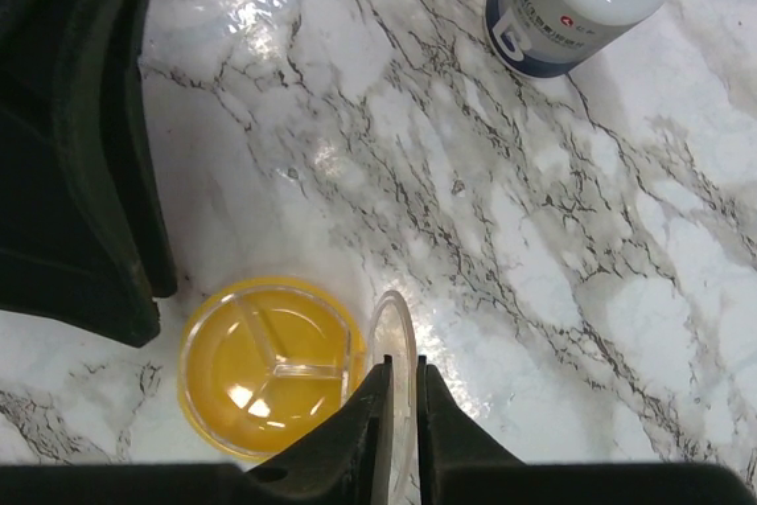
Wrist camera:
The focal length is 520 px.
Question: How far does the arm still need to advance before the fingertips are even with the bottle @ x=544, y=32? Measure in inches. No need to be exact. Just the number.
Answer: 5

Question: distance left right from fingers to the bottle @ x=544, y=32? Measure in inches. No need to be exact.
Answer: right by 2

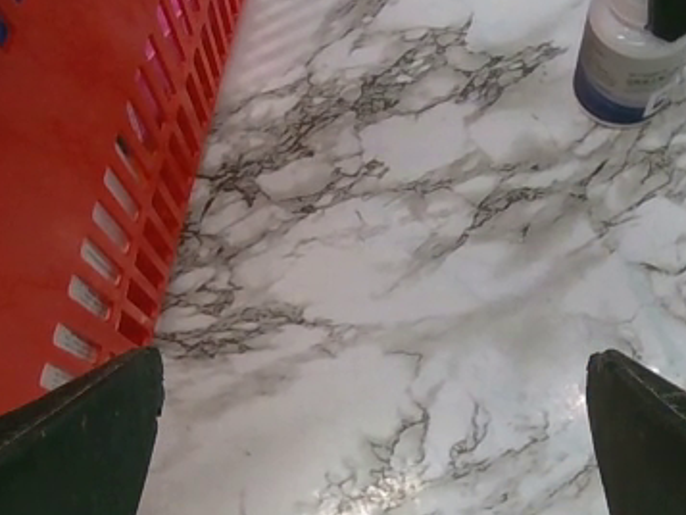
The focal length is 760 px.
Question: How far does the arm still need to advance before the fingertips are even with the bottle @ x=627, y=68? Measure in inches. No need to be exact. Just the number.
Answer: 9

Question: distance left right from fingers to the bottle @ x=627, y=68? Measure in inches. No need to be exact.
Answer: right by 4

